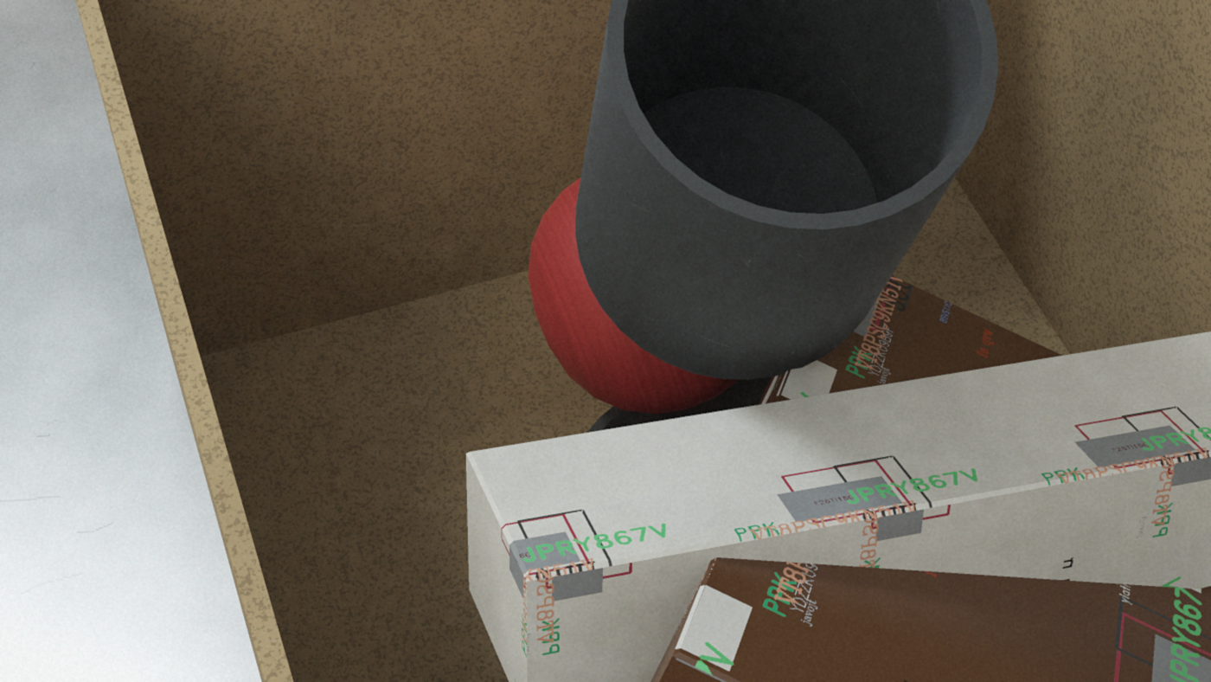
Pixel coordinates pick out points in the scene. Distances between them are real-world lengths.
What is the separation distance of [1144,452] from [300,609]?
0.24 meters

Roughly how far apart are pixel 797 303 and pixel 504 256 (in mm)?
228

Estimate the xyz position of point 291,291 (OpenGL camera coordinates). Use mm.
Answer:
(-93, 15, -592)

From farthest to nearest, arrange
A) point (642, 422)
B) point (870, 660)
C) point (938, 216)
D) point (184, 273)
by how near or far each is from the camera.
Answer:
point (938, 216)
point (184, 273)
point (642, 422)
point (870, 660)

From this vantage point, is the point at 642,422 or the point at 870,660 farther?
the point at 642,422

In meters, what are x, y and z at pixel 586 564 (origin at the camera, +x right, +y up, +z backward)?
(-0.004, -0.042, -0.377)

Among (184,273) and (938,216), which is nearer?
(184,273)

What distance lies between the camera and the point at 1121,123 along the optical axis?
53.1 cm

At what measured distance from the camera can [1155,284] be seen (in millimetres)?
537

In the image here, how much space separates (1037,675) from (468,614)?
19.5 centimetres

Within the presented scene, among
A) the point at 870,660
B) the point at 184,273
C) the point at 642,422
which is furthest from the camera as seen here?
the point at 184,273

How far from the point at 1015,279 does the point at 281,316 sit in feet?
0.74

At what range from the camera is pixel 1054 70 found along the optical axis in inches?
22.07

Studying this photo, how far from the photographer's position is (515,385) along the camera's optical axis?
0.59 metres

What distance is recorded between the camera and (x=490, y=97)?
1.839 feet

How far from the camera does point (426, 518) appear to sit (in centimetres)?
56.1

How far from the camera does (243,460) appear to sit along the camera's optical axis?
575 mm

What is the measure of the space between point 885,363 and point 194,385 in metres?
0.17

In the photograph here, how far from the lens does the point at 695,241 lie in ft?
1.23

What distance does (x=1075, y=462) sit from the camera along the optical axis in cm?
40.9

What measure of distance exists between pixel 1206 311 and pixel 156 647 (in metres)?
0.29

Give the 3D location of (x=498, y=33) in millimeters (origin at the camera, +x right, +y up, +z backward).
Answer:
(-29, 84, -544)
